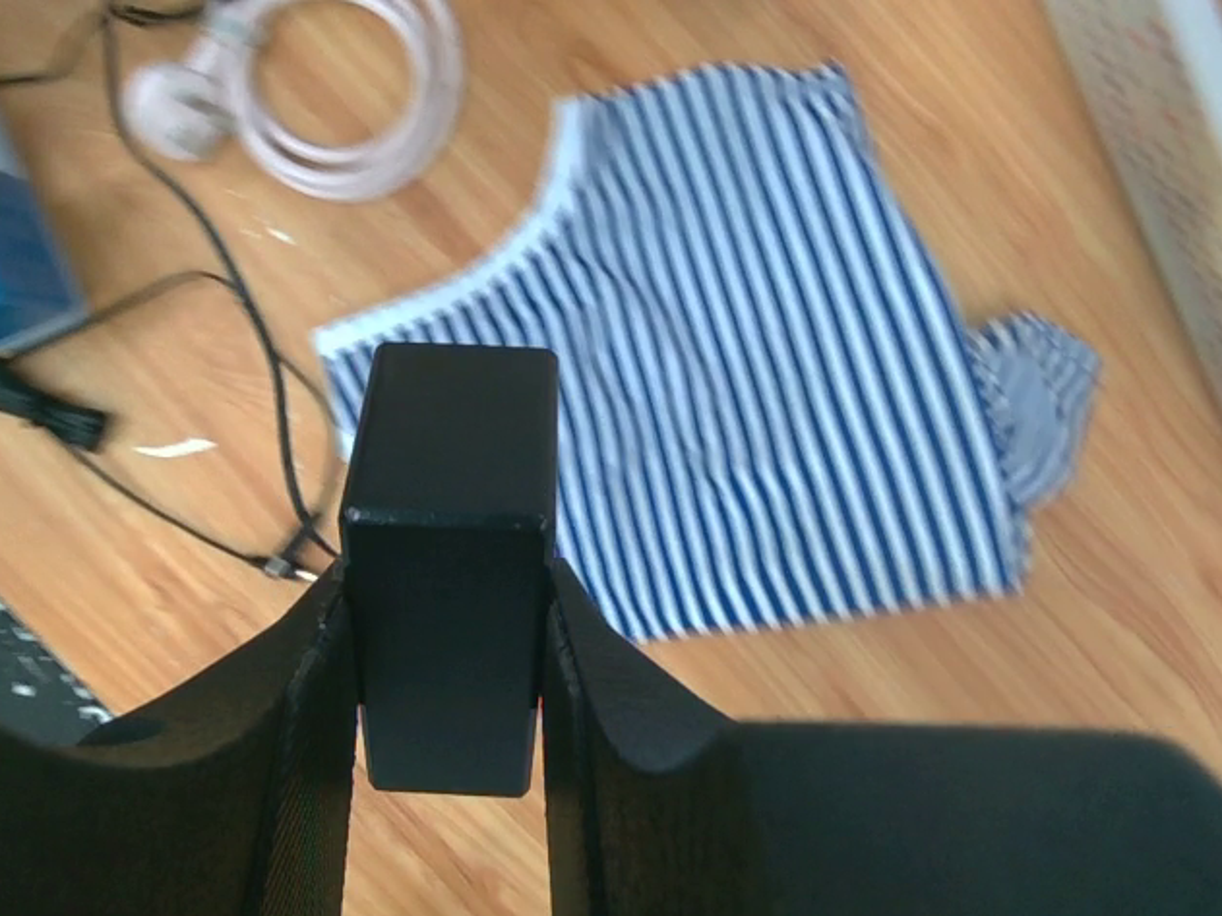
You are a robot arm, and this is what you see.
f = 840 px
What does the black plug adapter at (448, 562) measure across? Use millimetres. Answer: 28 mm
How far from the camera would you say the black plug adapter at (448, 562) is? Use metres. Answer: 0.114 m
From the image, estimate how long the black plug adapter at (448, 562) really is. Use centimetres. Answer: 7.8 cm
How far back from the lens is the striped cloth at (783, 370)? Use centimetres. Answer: 34.4 cm
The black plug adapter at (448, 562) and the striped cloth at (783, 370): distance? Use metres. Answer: 0.267 m
